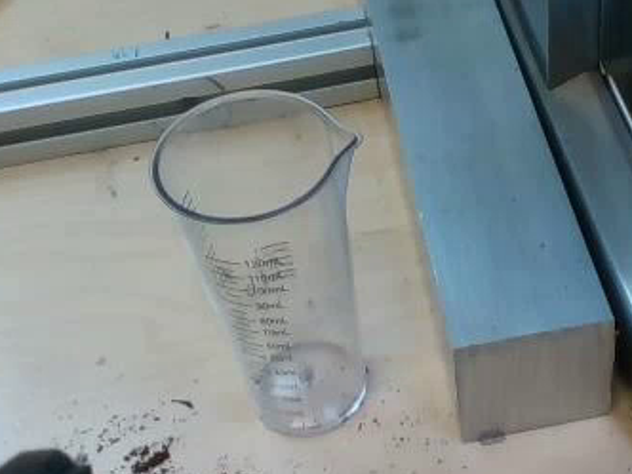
Question: How far is the surface at (572, 408) located from the aluminium bar at pixel (473, 107) (millimeters)?
Answer: 118 mm.

Question: Length of the straight line joining the surface at (267, 4) and the surface at (589, 117) (millimeters)?
Answer: 223 mm.

Question: I'm trying to figure out if the surface at (434, 80) or the surface at (195, 113) is closer to the camera. Which?
Answer: The surface at (195, 113).

